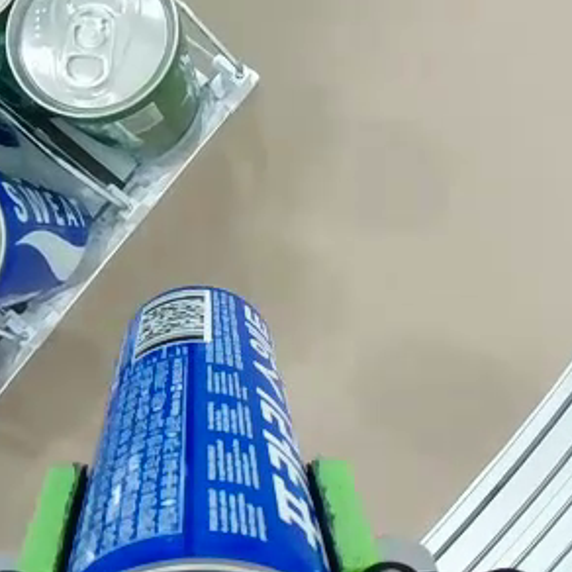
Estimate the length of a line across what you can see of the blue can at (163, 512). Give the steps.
True span ≈ 4.3 cm
Edge pixels: (79, 512), (316, 512)
Apparent span = 316 - 79 = 237 px
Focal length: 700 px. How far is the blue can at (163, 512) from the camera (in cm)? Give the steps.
Distance = focal length · true span / apparent span = 700 · 4.3 / 237 = 12.7 cm
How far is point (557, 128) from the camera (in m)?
0.33
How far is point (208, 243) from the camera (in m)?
0.34
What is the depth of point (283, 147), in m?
0.34
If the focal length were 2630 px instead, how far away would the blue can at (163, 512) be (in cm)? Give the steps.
Distance = focal length · true span / apparent span = 2630 · 4.3 / 237 = 47.7 cm
